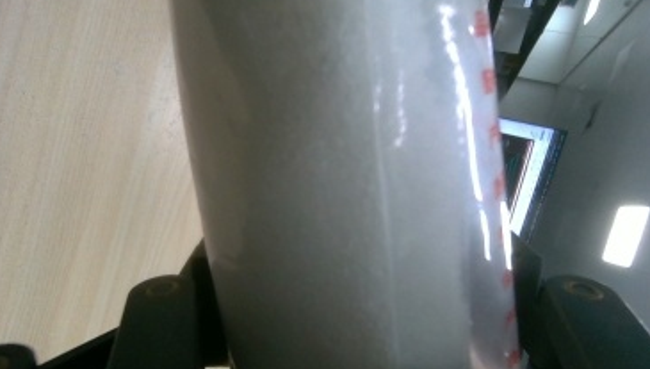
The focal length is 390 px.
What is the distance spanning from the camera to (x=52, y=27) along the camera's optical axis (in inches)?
6.46

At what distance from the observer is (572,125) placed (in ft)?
12.165

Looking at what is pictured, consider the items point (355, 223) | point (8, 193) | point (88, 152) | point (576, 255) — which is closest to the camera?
point (355, 223)

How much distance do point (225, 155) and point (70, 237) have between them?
186 millimetres

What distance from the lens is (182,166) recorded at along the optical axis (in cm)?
27.4

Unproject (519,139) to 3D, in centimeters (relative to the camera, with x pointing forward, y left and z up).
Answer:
(365.7, -179.8, 41.1)

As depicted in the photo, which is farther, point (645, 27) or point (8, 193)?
point (645, 27)

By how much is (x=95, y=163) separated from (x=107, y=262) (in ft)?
0.221

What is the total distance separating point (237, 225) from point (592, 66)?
4.421 meters

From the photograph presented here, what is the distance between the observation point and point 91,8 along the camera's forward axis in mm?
178

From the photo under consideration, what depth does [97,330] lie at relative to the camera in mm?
241

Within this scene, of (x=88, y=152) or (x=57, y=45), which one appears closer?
(x=57, y=45)

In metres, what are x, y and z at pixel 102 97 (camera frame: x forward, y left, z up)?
(0.197, 0.116, 0.045)

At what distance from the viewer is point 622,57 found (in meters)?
3.421

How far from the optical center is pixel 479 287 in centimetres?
6.7

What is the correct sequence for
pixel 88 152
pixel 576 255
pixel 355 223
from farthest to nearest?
pixel 576 255, pixel 88 152, pixel 355 223

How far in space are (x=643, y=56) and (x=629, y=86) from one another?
0.241 m

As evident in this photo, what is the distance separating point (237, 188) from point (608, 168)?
4.120 metres

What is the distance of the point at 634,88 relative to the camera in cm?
329.0

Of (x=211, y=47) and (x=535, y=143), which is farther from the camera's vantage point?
(x=535, y=143)

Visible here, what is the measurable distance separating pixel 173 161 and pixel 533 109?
166.72 inches

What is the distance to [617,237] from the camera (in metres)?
3.235

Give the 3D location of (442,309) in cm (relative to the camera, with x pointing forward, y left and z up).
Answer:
(6.5, -2.0, -2.1)
